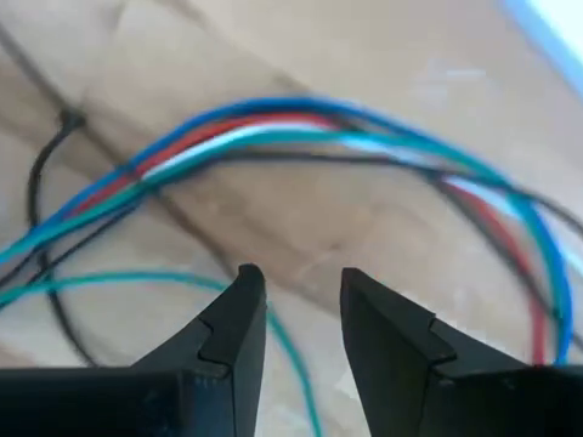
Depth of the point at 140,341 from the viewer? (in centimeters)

Maybe 13.9 cm.

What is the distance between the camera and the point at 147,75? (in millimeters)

I'd estimate 121 mm.

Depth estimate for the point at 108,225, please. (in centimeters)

Roughly 13.0 cm.

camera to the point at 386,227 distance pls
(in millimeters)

About 136 mm from the camera.

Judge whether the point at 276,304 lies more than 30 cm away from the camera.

Nope.

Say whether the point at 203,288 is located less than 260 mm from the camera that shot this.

Yep.

